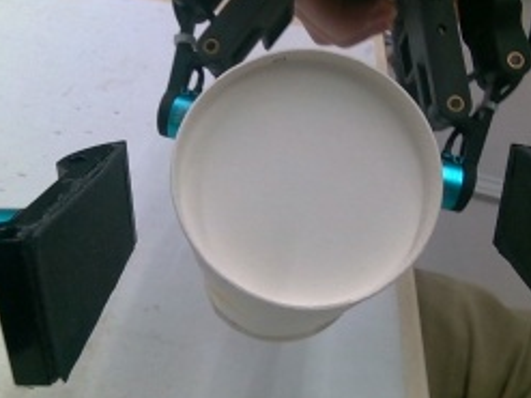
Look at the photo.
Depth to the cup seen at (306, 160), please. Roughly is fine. Estimated at 101 millimeters.
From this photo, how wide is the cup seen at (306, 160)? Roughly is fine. The cup seen at (306, 160): about 56 millimeters.
